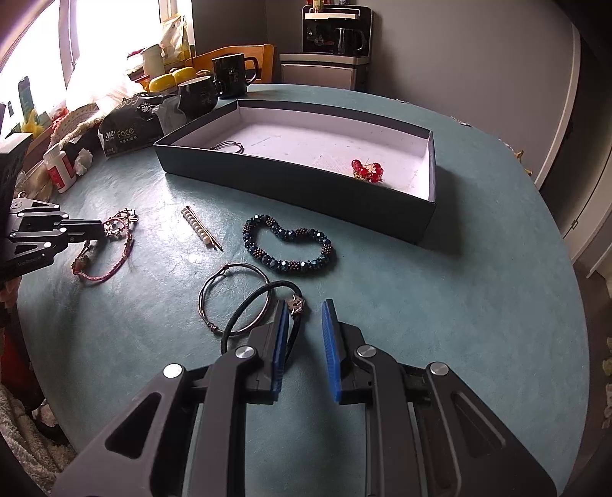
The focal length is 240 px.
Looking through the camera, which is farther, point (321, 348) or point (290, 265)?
point (290, 265)

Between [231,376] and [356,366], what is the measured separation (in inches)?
1.59

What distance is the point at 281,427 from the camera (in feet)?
0.308

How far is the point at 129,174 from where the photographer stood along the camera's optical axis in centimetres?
25.9

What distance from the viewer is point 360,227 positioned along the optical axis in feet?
0.597

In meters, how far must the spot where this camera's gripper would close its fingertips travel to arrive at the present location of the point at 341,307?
0.025

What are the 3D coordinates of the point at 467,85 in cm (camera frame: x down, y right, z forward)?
(-93.6, 93.4, 82.9)

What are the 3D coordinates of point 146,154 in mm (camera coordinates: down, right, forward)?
(-156, -252, 296)

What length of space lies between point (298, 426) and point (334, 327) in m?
0.060

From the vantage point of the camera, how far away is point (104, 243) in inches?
6.86

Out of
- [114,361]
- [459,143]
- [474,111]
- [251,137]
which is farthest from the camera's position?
[474,111]

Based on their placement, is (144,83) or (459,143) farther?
(144,83)

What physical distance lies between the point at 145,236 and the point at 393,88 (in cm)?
147.7

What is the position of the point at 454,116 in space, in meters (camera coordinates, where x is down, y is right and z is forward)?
(-0.800, 0.901, 1.008)

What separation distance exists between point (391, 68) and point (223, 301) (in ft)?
4.906

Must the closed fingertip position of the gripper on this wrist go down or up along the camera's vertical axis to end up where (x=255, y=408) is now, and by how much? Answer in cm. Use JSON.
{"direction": "down", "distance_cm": 4.5}

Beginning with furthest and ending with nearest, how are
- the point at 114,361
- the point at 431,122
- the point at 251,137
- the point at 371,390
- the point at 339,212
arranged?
the point at 431,122
the point at 251,137
the point at 339,212
the point at 114,361
the point at 371,390

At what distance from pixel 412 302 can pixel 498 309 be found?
0.260 ft

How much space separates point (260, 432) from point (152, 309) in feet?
0.350

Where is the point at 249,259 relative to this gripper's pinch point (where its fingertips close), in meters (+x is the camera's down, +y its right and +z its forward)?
(-0.030, -0.038, 0.033)

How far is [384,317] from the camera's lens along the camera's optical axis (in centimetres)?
13.4

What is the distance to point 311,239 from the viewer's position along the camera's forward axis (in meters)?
0.173

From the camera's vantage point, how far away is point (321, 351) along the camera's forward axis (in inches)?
4.77

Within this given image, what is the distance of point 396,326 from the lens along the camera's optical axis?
0.129m

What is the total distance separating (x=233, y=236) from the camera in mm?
177

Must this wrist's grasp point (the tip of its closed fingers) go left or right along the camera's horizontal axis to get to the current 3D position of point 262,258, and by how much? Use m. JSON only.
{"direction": "left", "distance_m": 0.029}

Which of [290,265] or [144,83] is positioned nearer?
[290,265]
